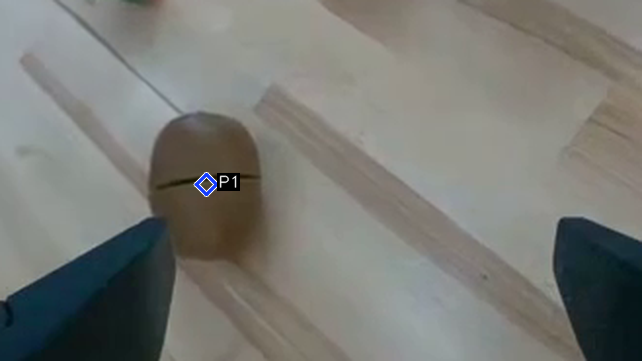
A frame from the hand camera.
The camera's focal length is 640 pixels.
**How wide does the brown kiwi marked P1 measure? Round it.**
The brown kiwi marked P1: about 5 cm.

